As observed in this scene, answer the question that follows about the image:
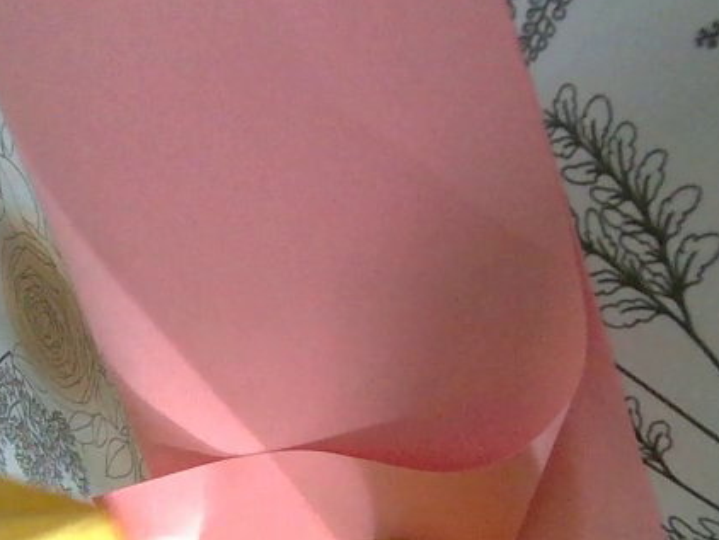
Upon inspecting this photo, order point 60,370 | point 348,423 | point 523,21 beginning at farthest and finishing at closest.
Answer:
point 60,370 > point 348,423 > point 523,21

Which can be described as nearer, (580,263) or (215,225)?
(580,263)

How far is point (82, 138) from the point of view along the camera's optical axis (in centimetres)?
11.1

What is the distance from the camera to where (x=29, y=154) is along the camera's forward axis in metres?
0.12

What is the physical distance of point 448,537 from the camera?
8.0cm

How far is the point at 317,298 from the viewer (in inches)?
3.31

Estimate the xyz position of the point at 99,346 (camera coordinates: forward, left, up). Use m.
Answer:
(0.128, 0.050, -0.015)

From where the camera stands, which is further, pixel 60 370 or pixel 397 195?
pixel 60 370

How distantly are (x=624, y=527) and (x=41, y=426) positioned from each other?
0.15m

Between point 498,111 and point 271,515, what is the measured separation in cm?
7.4

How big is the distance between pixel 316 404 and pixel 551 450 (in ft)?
0.11

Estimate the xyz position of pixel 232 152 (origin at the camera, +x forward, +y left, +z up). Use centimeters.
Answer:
(8.7, 1.6, 1.5)

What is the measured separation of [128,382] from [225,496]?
0.096ft

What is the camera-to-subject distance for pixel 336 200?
0.08 metres

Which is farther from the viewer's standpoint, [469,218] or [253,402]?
[253,402]

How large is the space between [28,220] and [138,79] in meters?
0.06

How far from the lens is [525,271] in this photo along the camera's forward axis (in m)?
0.06

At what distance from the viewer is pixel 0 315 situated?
16.0cm

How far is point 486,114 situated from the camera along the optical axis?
0.205 feet

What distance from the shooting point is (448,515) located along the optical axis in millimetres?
79

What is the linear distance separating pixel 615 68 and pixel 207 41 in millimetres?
51

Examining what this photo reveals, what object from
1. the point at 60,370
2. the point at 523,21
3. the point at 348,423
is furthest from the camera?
the point at 60,370

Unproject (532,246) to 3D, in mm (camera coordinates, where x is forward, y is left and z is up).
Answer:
(63, -16, 2)
